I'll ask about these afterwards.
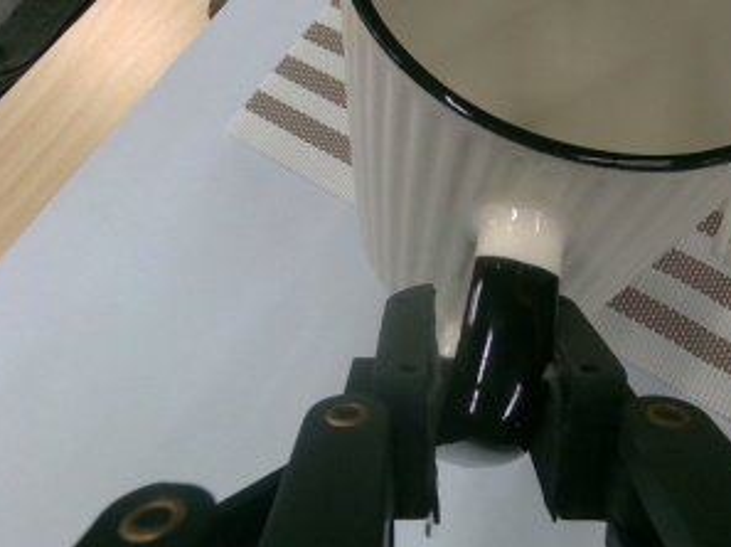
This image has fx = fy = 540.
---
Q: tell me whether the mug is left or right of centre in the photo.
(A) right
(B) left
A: (A)
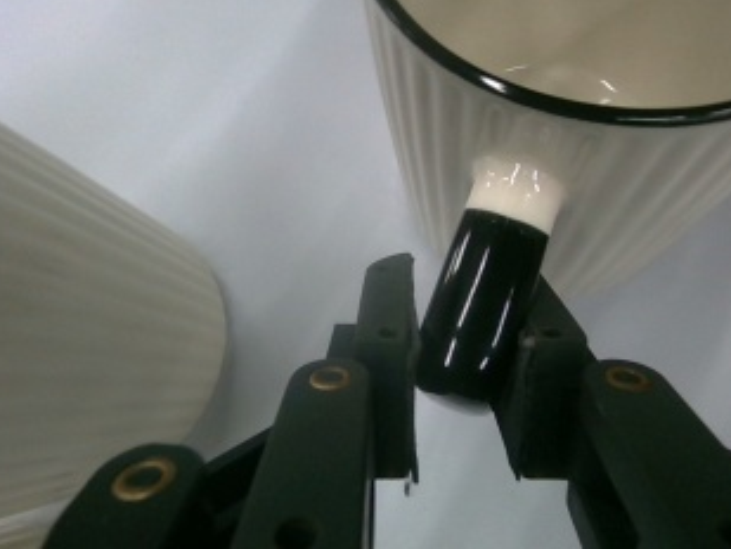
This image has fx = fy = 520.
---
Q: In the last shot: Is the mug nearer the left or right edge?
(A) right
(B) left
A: (B)
